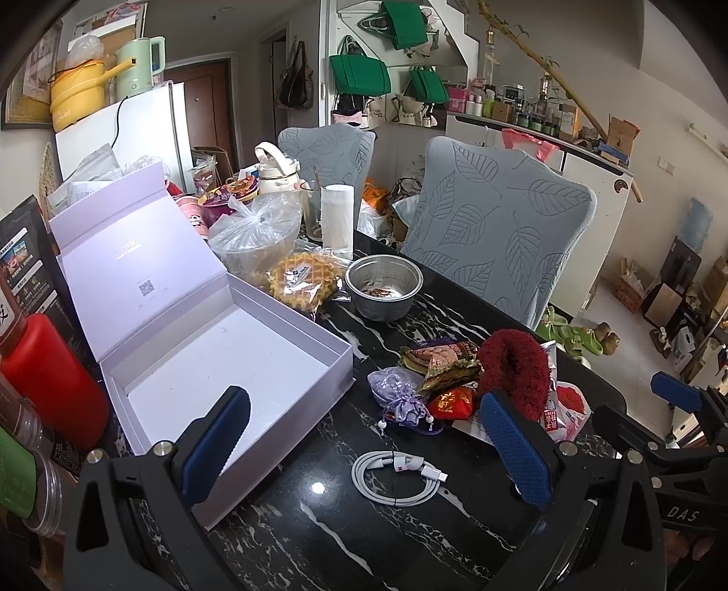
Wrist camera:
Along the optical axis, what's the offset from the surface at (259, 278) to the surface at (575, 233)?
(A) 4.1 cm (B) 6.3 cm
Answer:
B
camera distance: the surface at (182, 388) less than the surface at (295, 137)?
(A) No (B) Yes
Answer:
B
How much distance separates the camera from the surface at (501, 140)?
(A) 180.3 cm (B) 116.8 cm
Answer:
B
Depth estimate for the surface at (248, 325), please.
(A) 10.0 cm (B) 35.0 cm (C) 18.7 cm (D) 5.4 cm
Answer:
B
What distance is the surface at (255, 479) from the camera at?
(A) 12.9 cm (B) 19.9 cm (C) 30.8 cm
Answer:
B
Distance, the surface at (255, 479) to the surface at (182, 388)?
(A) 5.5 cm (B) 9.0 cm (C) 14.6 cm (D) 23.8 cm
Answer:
C
